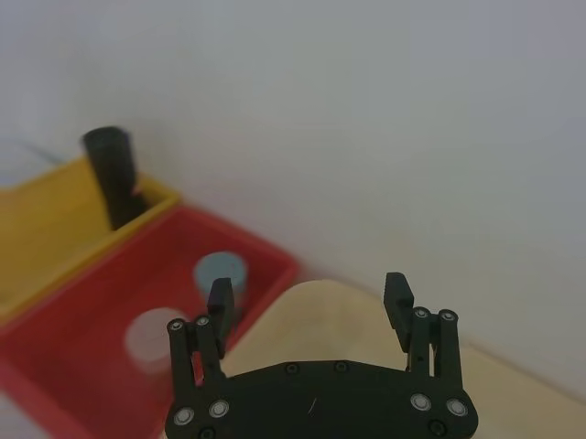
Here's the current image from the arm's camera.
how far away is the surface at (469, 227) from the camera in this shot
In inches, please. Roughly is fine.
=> 11 in
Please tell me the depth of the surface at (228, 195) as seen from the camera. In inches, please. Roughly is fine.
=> 17 in
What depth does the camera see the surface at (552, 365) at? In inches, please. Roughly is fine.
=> 12 in
